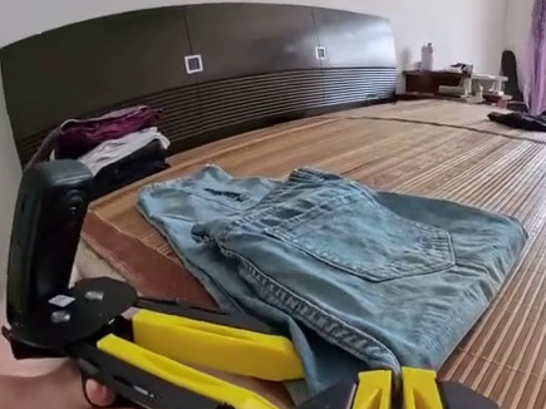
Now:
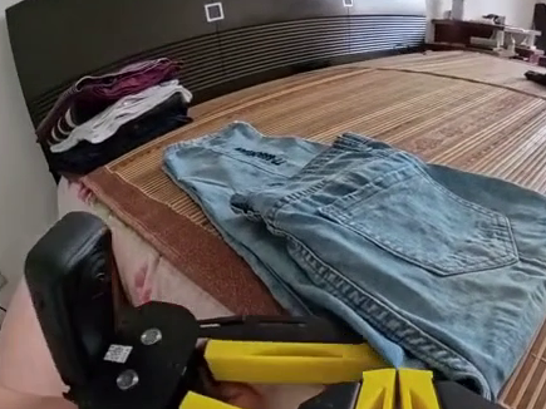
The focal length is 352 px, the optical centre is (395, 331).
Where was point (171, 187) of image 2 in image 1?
[143, 223]
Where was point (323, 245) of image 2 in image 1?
[265, 258]
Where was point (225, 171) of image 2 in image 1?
[192, 208]
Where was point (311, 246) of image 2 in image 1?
[255, 261]
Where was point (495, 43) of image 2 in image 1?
[462, 90]
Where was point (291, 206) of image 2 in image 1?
[241, 228]
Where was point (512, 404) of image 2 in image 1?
hidden
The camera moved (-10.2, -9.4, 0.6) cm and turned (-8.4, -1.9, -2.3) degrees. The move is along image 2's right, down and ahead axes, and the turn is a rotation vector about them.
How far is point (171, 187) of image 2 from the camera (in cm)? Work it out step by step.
In image 1: (143, 223)
Lens distortion: too large to triangulate
Depth ~ 107.7 cm
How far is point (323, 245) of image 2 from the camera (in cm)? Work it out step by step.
In image 1: (265, 258)
Lens distortion: too large to triangulate
Depth ~ 69.9 cm
